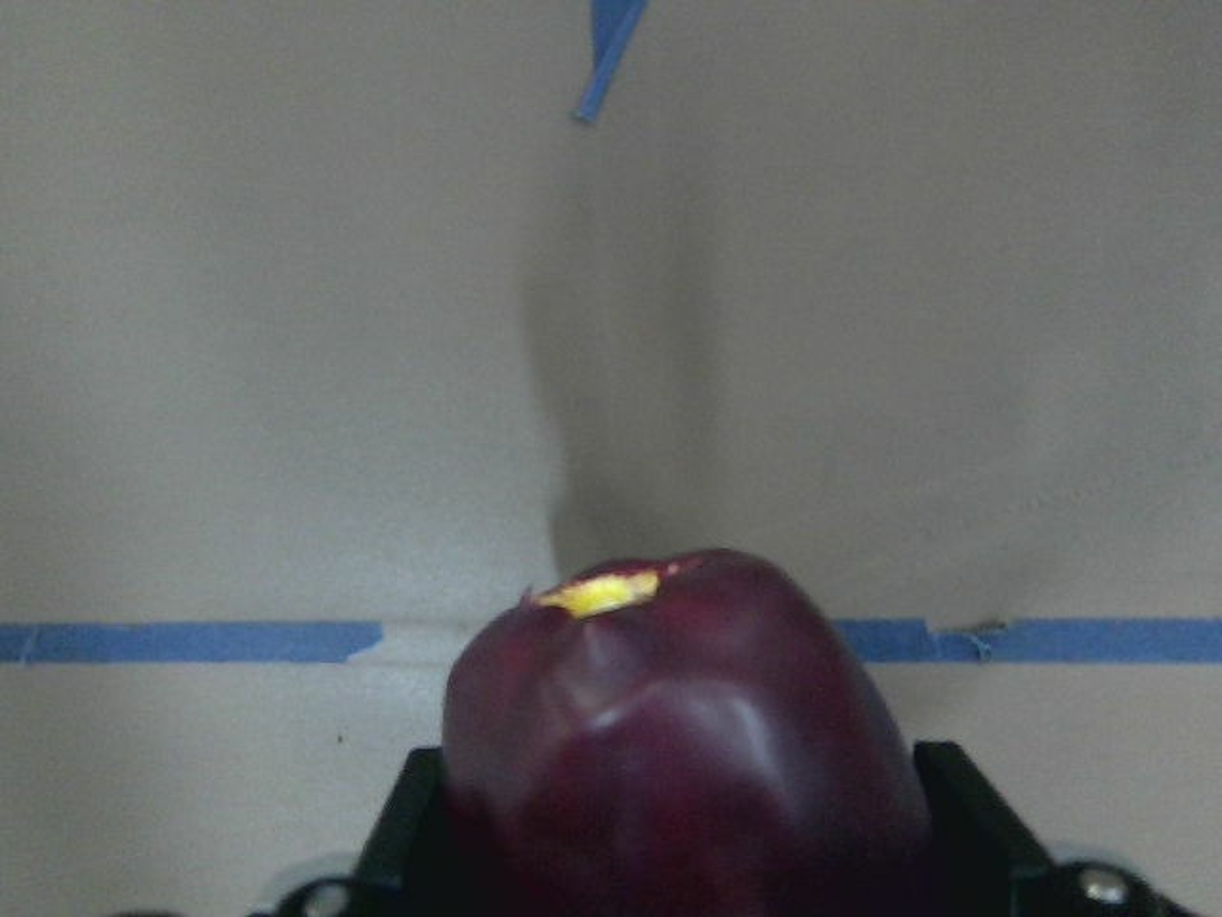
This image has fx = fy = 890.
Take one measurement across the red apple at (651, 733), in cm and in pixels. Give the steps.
Real span ≈ 7.4 cm
Edges: (443, 733), (898, 733)
Span in the image = 898 − 443 = 455 px
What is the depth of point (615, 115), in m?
0.148
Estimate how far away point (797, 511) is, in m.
0.168
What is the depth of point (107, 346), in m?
0.172
